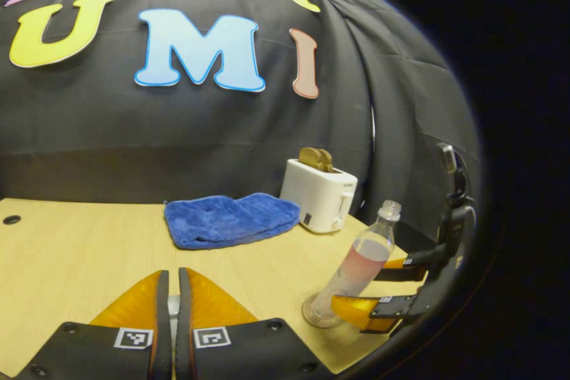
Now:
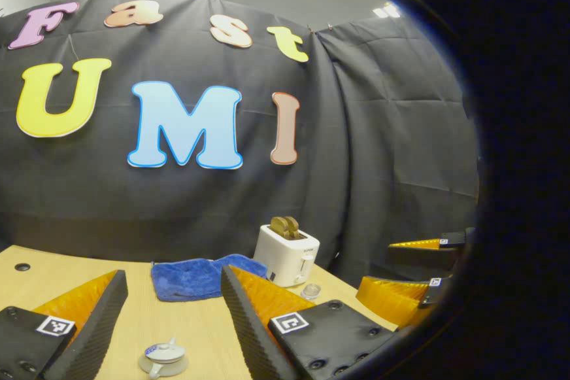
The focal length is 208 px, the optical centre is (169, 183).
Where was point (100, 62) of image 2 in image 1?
out of view
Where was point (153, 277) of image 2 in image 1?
[167, 219]
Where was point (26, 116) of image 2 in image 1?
[20, 51]
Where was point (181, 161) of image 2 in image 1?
[196, 79]
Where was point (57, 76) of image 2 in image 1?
[56, 14]
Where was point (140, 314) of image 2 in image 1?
[154, 264]
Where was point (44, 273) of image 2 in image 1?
[37, 224]
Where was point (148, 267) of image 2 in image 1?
[161, 208]
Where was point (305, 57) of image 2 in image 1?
[317, 9]
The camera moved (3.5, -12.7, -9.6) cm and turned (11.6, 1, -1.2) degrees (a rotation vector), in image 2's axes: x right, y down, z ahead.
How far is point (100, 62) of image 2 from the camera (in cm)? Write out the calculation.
In image 1: out of view, so can't triangulate
Depth ≈ 59.6 cm
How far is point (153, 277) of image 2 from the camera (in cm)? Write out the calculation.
In image 1: (167, 219)
Lens distortion: too large to triangulate
Depth ≈ 58.8 cm
